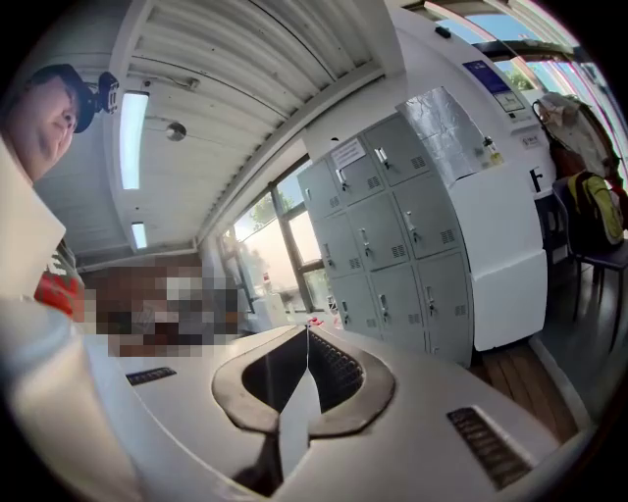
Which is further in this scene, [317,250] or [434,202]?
[317,250]

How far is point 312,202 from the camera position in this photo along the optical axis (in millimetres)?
1115

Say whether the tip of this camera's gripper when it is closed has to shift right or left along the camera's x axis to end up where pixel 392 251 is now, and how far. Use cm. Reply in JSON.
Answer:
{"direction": "right", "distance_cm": 49.1}

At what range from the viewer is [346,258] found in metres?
1.016

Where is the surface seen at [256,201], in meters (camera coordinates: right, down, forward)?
(-1.078, -0.984, 2.698)

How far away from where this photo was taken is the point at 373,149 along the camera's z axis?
0.799 meters

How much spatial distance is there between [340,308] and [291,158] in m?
2.049

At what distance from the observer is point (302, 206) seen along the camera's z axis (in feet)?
6.694

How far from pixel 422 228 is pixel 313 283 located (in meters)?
1.641

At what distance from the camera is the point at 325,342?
0.087 metres

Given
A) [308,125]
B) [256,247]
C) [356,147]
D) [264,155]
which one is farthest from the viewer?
[256,247]

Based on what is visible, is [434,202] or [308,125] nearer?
[434,202]

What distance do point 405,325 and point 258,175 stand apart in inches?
100.17

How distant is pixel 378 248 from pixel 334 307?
116.3 centimetres

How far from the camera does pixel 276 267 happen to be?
2.606m

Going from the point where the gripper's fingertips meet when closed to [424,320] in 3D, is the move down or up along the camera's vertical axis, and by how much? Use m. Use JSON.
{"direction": "down", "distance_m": 0.374}

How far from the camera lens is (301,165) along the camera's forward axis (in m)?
2.040

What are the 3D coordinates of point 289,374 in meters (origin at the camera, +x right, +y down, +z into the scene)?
(-0.015, 0.082, 0.082)

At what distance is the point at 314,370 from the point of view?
93 millimetres

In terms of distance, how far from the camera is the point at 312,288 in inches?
84.73

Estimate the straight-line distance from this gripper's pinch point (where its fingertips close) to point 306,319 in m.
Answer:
2.096

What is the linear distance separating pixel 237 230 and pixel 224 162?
1.690 m

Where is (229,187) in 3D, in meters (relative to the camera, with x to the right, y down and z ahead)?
(-1.534, -1.191, 2.408)

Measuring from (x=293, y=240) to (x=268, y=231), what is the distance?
0.667 m

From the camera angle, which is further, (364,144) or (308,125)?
(308,125)

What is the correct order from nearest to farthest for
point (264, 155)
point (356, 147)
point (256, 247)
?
point (356, 147), point (264, 155), point (256, 247)

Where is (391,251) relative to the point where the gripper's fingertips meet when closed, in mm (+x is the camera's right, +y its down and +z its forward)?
(486, -57, 733)
